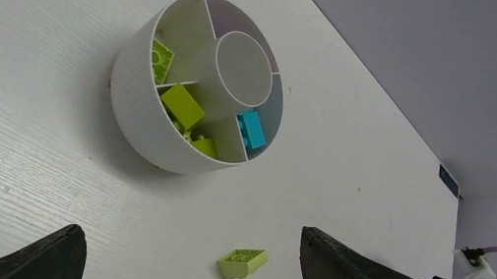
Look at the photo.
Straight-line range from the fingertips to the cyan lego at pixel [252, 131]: 21.8 cm.
